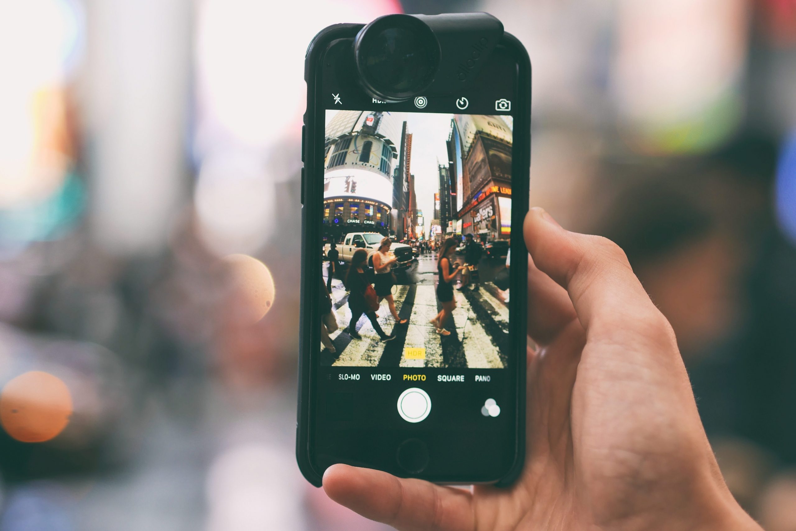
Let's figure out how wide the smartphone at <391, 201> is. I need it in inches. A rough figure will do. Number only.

3

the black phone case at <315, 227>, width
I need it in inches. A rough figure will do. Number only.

3

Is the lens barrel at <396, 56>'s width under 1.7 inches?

Yes.

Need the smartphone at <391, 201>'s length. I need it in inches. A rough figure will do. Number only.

6

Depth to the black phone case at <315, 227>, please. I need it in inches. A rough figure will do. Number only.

7

